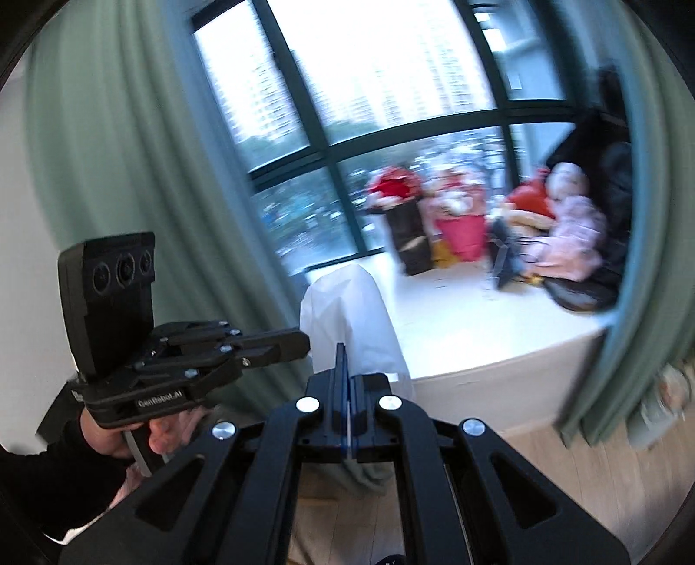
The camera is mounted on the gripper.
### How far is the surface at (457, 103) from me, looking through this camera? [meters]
0.901

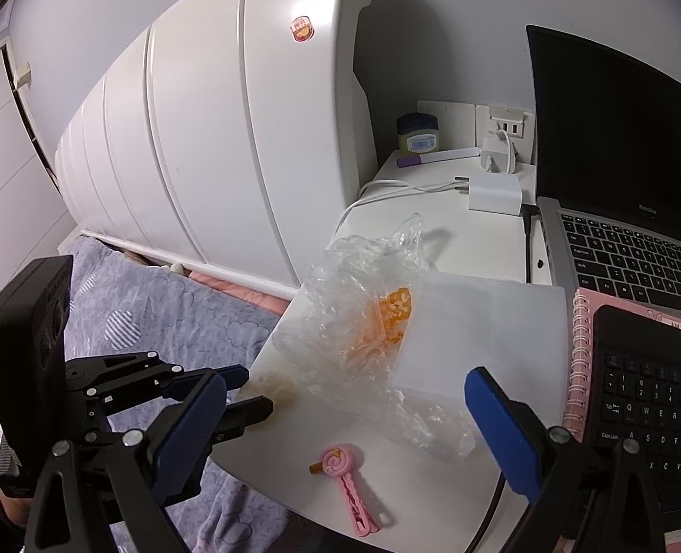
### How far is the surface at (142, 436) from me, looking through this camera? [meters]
0.061

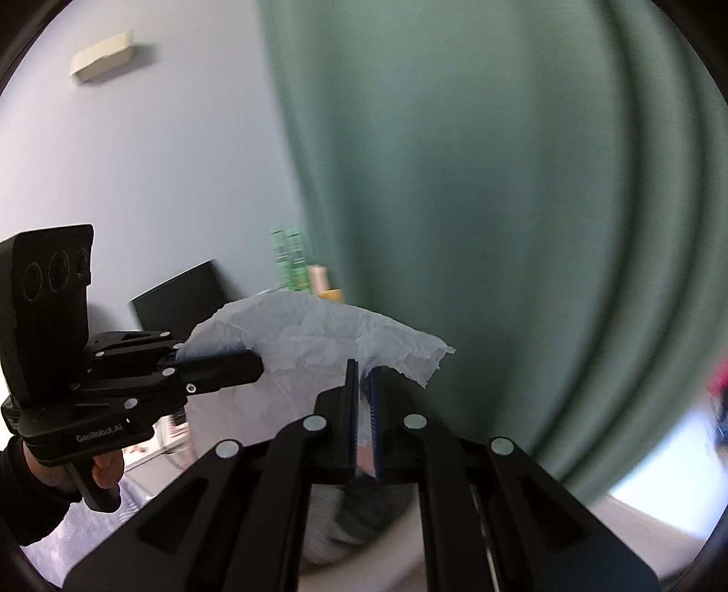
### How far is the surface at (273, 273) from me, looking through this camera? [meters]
1.005

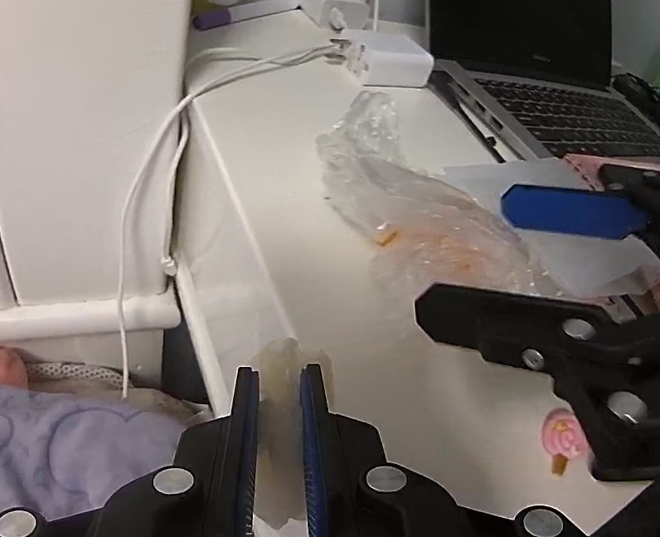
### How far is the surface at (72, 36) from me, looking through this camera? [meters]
0.223

